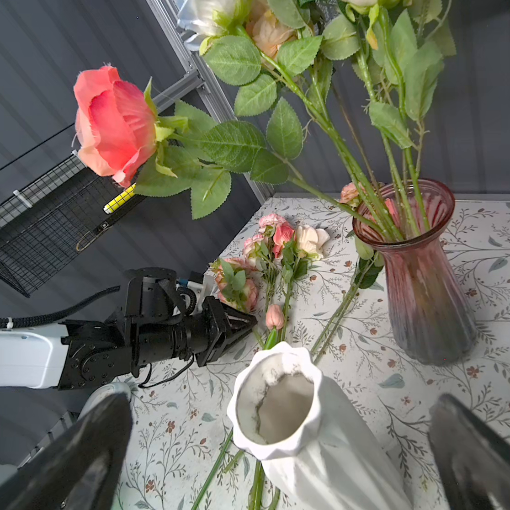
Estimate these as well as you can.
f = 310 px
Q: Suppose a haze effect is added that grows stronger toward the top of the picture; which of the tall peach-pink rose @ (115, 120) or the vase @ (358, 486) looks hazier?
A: The tall peach-pink rose.
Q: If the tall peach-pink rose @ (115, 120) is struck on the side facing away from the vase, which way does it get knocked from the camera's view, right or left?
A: Right.
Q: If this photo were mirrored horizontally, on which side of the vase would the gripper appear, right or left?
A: Right.
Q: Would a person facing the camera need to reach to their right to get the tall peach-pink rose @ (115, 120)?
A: Yes.
